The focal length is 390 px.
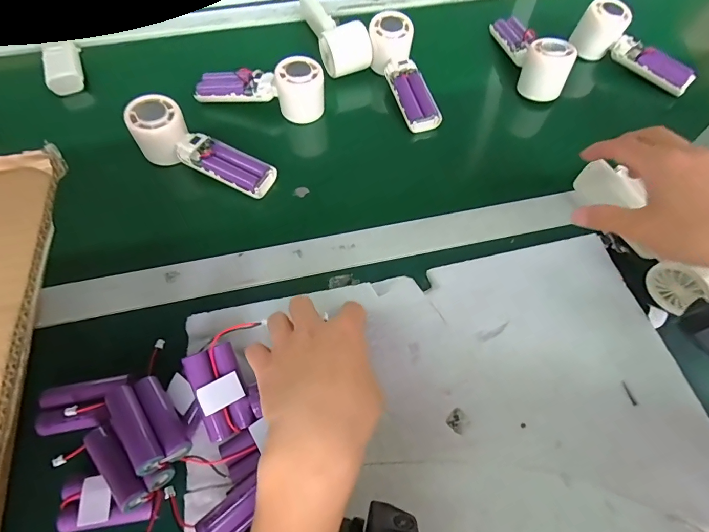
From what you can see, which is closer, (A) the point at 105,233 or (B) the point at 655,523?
(B) the point at 655,523

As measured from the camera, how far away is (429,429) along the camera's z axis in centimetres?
30.5

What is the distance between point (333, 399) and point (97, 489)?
0.688 ft

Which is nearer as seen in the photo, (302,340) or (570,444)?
(302,340)

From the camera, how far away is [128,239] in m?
0.40

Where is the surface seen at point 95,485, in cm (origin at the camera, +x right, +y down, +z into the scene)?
(-18.7, 15.9, 28.2)

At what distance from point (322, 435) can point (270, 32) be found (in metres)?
0.61

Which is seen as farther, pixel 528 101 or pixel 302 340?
pixel 528 101

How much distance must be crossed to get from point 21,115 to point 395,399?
0.58m

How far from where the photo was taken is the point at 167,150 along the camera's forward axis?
430 mm

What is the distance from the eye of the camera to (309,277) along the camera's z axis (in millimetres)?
380

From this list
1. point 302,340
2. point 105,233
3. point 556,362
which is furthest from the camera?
point 105,233

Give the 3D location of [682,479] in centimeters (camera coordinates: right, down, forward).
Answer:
(24.7, 16.1, 28.3)

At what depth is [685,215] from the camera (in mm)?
249

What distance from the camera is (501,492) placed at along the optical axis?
0.28 metres

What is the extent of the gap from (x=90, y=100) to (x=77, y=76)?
37 millimetres

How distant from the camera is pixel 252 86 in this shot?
47.7 cm

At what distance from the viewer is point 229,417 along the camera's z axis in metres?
0.29

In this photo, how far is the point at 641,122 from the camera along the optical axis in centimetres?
54.8

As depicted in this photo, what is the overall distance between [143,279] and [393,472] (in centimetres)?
28.3

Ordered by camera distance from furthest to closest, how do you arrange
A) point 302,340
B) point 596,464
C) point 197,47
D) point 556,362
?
point 197,47 > point 556,362 > point 596,464 > point 302,340

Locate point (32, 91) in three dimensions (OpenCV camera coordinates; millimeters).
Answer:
(-420, -227, 520)

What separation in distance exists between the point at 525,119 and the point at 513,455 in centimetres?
44.4
